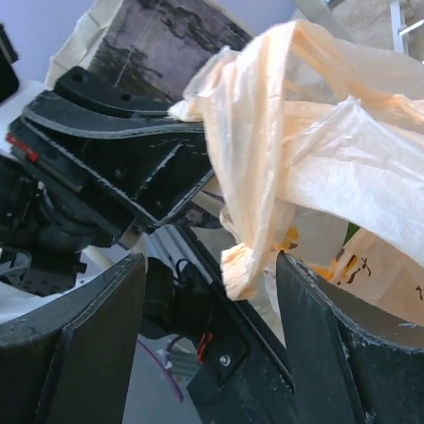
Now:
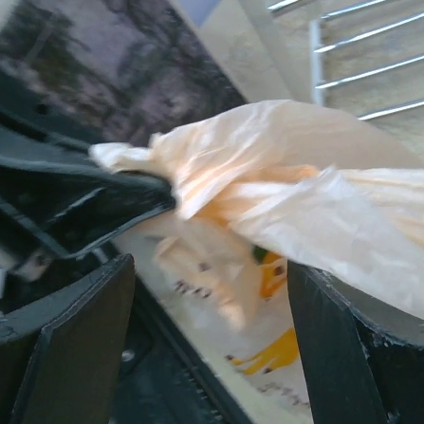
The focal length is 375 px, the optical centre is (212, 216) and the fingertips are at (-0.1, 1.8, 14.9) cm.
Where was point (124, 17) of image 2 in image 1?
[189, 40]
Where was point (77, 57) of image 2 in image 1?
[152, 83]
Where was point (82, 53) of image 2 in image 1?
[156, 80]
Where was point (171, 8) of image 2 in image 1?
[231, 22]
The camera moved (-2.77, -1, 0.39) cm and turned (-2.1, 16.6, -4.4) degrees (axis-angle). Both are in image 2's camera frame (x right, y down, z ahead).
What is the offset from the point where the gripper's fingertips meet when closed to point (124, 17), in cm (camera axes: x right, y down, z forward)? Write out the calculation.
Same point in image 1: (189, 40)
Lens distortion: small
Without the rotation = (189, 40) rotated by (2.1, -16.6, 4.4) degrees = (89, 6)
Disparity in x = 89 − 124 = -35 px
Pixels from centre = 89 − 212 = -123 px
Depth = (focal length × move right − pixels from centre × move ahead) ÷ disparity = (375 × (-2.77) − (-123) × 0.39) ÷ (-35) = (-1038.75 − (-47.97)) ÷ (-35) = -990.78 ÷ (-35) = 28.3 cm
Right of the camera ≈ -6.7 cm
Down from the camera ≈ -15.2 cm
Offset = (right, down, depth) − fingertips = (-6.7, -15.2, 28.3) − (-0.1, 1.8, 14.9) = (-6.6, -17.0, 13.4) cm
If I closed now, would that point be between the fingertips? no
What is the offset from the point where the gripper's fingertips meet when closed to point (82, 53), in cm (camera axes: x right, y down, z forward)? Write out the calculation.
Same point in image 1: (156, 80)
Lens distortion: small
Without the rotation = (156, 80) rotated by (2.1, -16.6, 4.4) degrees = (48, 43)
Disparity in x = 48 − 82 = -34 px
Pixels from centre = 48 − 212 = -164 px
Depth = (focal length × move right − pixels from centre × move ahead) ÷ disparity = (375 × (-2.77) − (-164) × 0.39) ÷ (-34) = (-1038.75 − (-63.96)) ÷ (-34) = -974.79 ÷ (-34) = 28.7 cm
Right of the camera ≈ -10.1 cm
Down from the camera ≈ -12.6 cm
Offset = (right, down, depth) − fingertips = (-10.1, -12.6, 28.7) − (-0.1, 1.8, 14.9) = (-10.0, -14.4, 13.8) cm
If I closed now, would that point be between the fingertips? no
